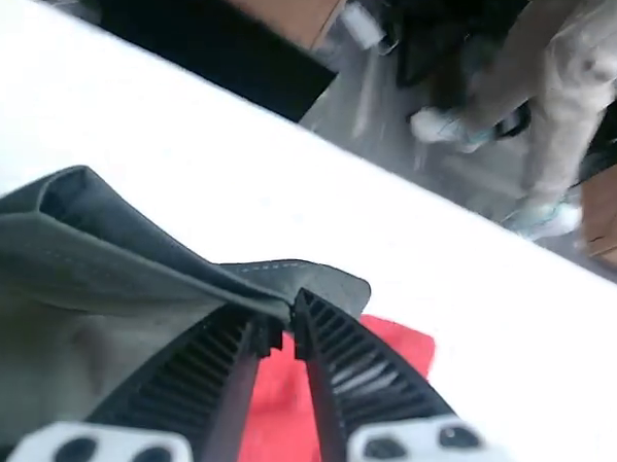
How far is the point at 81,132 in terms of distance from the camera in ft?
1.165

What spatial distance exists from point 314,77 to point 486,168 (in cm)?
85.4

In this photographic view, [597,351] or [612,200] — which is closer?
[597,351]

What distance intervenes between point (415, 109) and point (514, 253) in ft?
4.387

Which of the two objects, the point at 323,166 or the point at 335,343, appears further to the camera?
the point at 323,166

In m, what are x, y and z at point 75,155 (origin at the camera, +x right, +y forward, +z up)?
(-0.174, 0.346, 0.056)

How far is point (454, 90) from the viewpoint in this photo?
6.136 feet

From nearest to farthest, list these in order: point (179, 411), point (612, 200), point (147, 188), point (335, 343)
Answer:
point (179, 411), point (335, 343), point (147, 188), point (612, 200)

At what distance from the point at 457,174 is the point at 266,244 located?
1.435m

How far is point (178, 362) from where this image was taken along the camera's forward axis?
0.334 feet

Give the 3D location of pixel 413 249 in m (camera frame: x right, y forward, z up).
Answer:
(0.098, 0.440, -0.017)

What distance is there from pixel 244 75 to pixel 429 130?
0.704 meters

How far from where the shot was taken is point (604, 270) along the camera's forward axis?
69.63 inches

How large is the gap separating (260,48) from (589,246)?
1395 mm

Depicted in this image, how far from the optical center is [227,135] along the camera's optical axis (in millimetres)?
407

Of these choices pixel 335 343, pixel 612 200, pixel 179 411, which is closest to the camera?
pixel 179 411

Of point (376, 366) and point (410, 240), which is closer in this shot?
point (376, 366)

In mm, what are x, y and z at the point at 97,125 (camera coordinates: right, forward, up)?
(-165, 362, 83)

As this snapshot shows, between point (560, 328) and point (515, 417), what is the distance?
114mm

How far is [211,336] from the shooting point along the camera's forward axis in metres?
0.112

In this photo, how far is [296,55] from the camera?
117.7 cm

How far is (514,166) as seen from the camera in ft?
6.006

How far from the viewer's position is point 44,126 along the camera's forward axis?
346 millimetres
